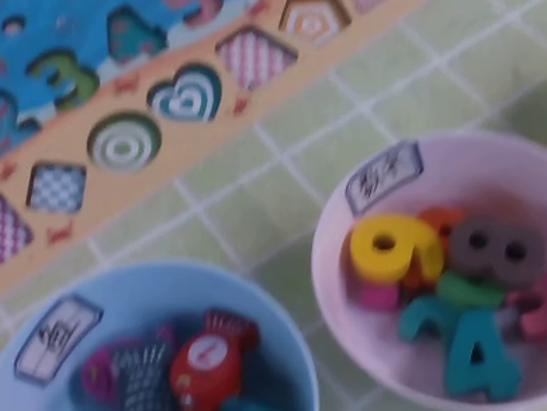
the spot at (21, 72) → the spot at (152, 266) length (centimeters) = 16.5
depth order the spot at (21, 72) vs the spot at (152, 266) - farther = spot at (21, 72)
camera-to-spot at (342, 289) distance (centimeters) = 35.6
